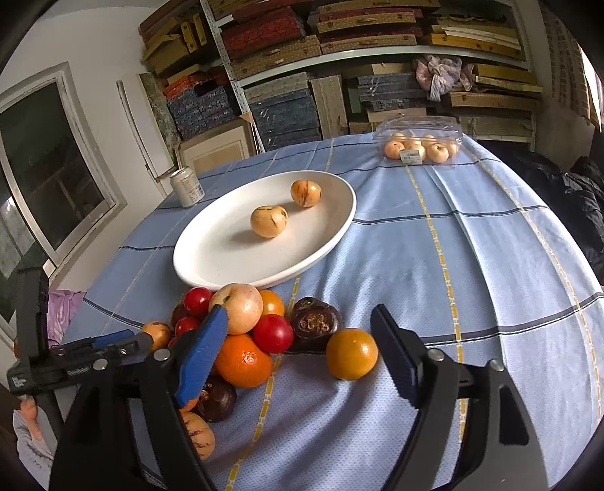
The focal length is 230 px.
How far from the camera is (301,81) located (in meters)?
1.079

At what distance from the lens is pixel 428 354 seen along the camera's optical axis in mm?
70

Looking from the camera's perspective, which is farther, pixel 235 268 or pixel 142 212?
pixel 142 212

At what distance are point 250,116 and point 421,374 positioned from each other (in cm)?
145.7

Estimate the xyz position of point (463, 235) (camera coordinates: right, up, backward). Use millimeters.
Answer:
(188, 16, -217)

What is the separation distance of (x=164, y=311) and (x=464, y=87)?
1.464 m

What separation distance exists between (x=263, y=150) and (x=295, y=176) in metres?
1.164

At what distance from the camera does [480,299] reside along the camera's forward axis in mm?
157

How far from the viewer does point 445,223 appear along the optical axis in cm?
23.9

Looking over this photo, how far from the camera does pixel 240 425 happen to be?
0.140 meters

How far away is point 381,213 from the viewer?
289mm

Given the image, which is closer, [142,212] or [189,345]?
[189,345]

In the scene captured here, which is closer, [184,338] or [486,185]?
[184,338]

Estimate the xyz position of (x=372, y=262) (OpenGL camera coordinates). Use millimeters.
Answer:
(77, -14, -233)

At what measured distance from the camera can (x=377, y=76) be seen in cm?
94.6

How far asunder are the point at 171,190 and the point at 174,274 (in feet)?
4.798

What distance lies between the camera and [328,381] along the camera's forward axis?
15.4cm

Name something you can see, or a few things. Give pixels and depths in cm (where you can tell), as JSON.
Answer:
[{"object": "can", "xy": [186, 188], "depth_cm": 48.2}, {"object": "white plate", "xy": [211, 261], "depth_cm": 29.8}, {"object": "clear fruit box", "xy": [421, 145]}, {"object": "blue checked tablecloth", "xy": [472, 264], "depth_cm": 18.6}]
